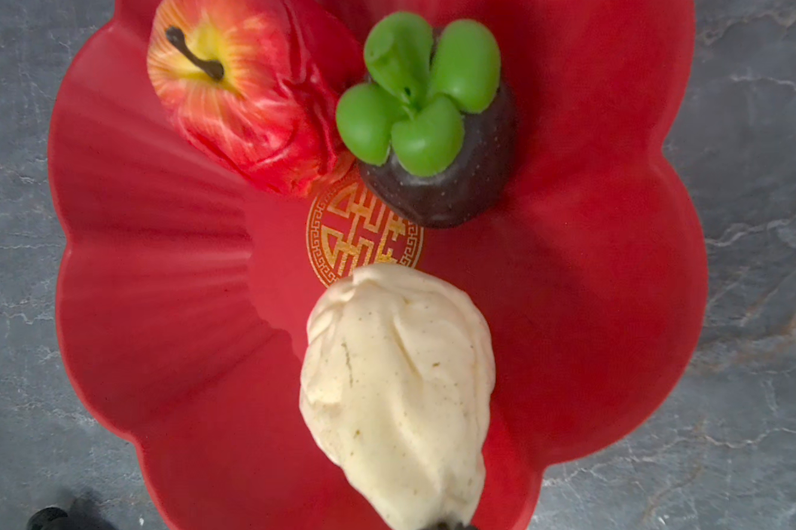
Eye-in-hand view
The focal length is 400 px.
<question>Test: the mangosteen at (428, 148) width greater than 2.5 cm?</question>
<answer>yes</answer>
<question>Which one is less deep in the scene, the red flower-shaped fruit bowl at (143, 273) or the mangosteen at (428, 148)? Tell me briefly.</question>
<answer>The closer one is the mangosteen.</answer>
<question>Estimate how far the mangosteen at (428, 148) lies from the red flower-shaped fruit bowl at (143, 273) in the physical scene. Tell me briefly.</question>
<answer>Estimated: 15.5 cm.</answer>
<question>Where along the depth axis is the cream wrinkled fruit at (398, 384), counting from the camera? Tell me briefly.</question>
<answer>Depth: 10.5 cm.</answer>
